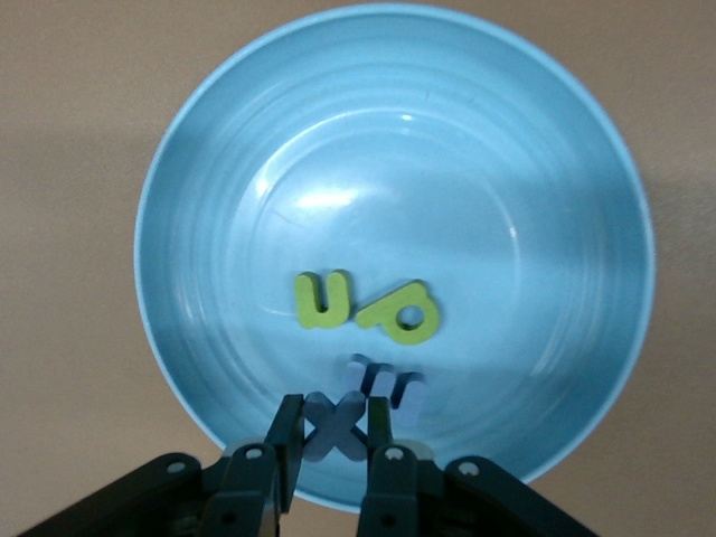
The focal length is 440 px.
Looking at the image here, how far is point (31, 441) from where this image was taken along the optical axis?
239mm

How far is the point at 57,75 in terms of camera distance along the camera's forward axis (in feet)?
0.647

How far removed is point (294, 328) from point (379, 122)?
9.7 centimetres

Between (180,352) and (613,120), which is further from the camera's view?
(180,352)

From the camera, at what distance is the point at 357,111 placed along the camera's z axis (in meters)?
0.174

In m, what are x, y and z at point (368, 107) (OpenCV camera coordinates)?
(0.003, -0.066, 0.173)

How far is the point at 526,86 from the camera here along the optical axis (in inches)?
5.97

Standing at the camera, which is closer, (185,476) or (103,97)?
(185,476)

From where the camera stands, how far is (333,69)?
166mm

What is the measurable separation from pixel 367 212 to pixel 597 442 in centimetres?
14.7

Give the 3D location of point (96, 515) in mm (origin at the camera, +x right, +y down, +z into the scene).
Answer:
(-57, 52, 92)

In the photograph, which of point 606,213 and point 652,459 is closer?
point 606,213

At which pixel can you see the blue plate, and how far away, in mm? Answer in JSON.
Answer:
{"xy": [392, 134], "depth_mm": 176}

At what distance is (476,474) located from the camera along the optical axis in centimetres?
10.7

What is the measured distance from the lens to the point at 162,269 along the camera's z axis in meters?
0.184

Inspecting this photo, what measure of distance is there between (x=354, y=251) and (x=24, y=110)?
0.170 metres

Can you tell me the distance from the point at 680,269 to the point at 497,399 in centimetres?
9.2

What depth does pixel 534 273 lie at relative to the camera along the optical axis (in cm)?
17.7
